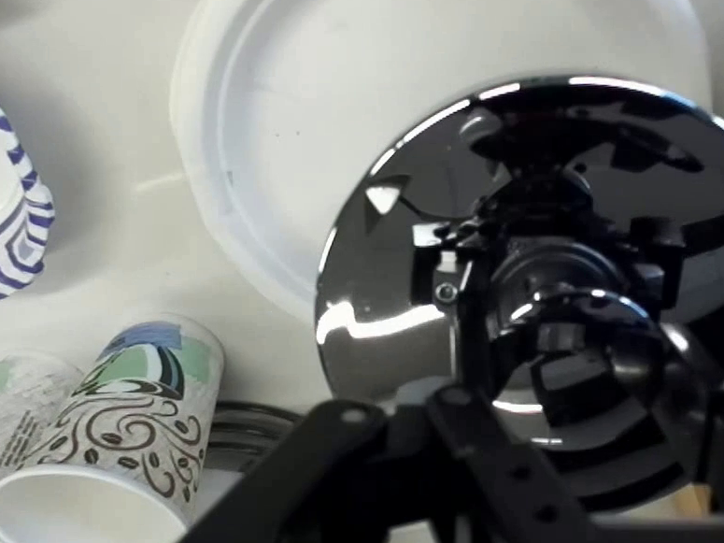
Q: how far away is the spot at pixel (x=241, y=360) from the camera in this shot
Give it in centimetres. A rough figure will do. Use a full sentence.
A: The depth of the spot at pixel (x=241, y=360) is 41 cm.
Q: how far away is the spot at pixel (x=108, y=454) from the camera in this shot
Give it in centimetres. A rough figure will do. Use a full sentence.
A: The depth of the spot at pixel (x=108, y=454) is 30 cm.
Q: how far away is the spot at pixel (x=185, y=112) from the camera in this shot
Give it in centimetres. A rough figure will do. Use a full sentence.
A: The depth of the spot at pixel (x=185, y=112) is 29 cm.
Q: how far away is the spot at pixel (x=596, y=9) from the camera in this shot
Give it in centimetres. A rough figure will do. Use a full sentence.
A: The depth of the spot at pixel (x=596, y=9) is 26 cm.
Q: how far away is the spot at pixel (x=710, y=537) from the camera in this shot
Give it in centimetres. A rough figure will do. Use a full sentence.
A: The depth of the spot at pixel (x=710, y=537) is 9 cm.
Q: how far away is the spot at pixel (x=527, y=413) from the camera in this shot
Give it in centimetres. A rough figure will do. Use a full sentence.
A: The depth of the spot at pixel (x=527, y=413) is 17 cm.
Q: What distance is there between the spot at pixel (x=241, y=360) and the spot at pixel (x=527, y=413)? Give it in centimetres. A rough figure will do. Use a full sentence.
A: As the crow flies, the spot at pixel (x=241, y=360) to the spot at pixel (x=527, y=413) is 26 cm.
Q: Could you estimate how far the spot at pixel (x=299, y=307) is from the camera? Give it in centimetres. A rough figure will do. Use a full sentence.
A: The distance from the camera to the spot at pixel (x=299, y=307) is 35 cm.
